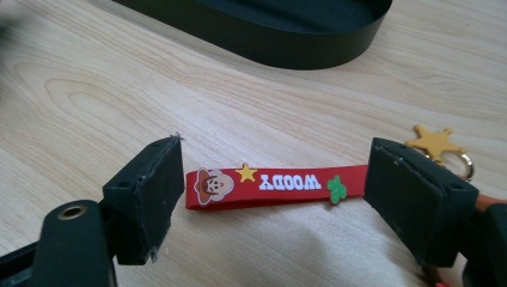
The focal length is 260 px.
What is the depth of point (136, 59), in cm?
18.5
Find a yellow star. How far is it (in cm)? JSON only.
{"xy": [246, 172], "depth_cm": 12.5}
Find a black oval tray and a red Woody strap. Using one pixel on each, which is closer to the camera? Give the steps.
Black oval tray: at (291, 34), depth ≈ 16.5 cm
Red Woody strap: at (230, 188), depth ≈ 11.9 cm
Compare the depths: 11.9 < 16.5
Closer: red Woody strap
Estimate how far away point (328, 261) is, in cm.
11.8
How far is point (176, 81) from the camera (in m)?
0.175
